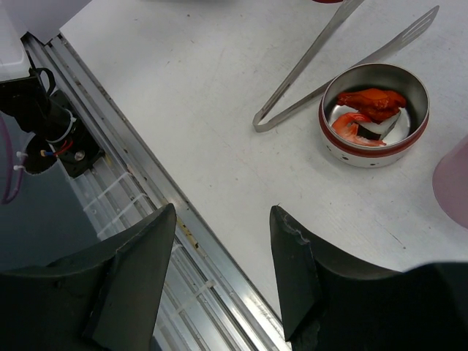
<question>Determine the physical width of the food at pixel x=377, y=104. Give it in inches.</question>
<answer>1.3 in</answer>
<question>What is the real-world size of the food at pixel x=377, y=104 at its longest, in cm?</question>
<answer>6.8 cm</answer>
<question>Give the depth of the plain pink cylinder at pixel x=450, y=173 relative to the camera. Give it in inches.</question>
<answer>10.9 in</answer>
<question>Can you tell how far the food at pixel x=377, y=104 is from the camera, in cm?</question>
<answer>30.6 cm</answer>
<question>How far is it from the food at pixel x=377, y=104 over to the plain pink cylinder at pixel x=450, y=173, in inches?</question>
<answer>3.9 in</answer>
